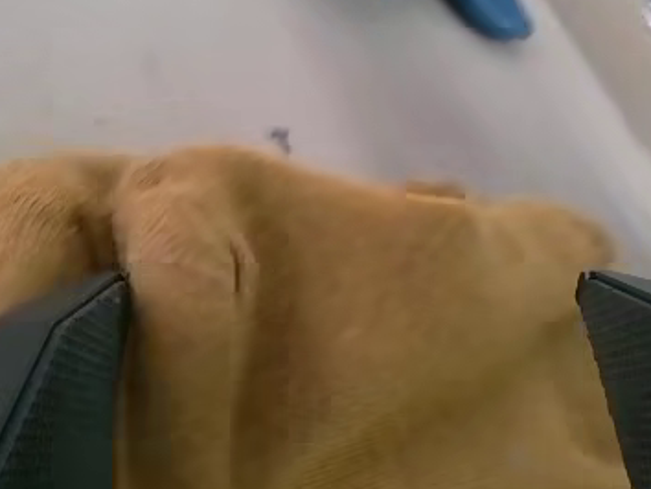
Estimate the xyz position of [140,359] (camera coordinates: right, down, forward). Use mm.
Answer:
(-24, 15, 95)

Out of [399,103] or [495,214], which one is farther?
[399,103]

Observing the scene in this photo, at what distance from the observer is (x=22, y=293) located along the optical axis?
9.9 cm

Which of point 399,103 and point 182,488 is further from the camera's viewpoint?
point 399,103

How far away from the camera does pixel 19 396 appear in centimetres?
6.6

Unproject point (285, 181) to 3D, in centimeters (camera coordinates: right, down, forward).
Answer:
(-0.7, -1.0, 11.9)

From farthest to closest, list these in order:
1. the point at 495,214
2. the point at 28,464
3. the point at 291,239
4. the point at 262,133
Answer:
the point at 262,133, the point at 495,214, the point at 291,239, the point at 28,464

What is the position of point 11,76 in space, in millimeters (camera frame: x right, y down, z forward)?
(-62, -34, 140)

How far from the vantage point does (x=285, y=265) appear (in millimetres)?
116

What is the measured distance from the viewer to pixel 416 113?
24.9cm

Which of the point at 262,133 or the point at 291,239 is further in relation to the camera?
the point at 262,133

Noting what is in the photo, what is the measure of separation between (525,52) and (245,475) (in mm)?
304

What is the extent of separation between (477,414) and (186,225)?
0.250ft

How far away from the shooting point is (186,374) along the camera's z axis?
9.5 centimetres

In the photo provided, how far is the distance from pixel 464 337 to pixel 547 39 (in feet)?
0.988

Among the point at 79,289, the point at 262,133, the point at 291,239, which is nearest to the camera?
the point at 79,289

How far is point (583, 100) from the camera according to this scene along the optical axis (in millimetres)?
385

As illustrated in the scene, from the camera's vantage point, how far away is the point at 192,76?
178 millimetres

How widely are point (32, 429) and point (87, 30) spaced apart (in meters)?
0.118

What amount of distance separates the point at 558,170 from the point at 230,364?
0.798 ft

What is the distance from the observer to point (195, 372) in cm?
9.5

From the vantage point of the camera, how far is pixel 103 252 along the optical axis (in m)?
0.107

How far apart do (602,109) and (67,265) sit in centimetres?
35.8
